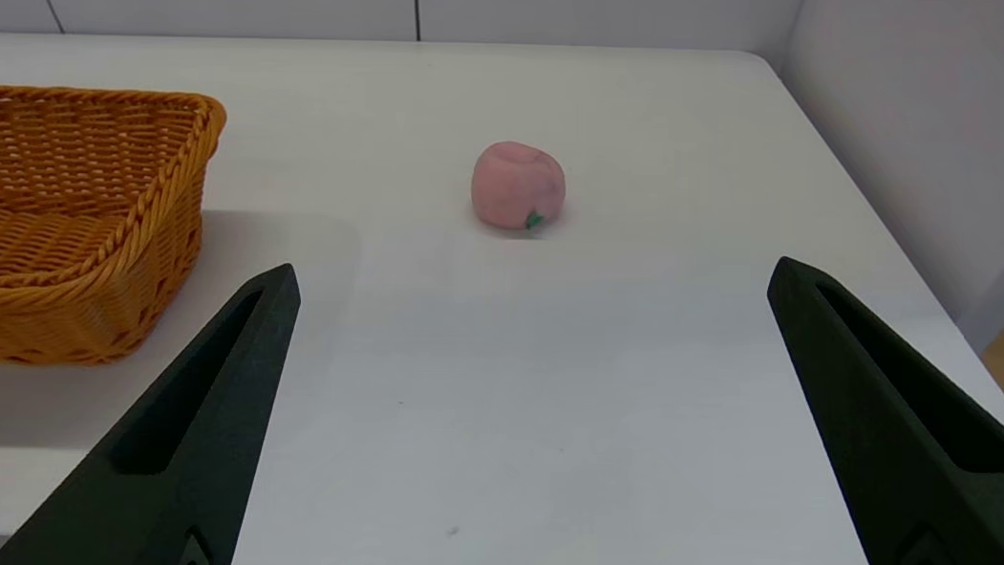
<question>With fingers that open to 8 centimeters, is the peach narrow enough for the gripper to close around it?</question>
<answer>Yes</answer>
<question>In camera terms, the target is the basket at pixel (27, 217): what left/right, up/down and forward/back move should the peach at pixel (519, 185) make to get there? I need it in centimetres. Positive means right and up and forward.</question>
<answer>(-32.5, -1.6, 2.0)</answer>
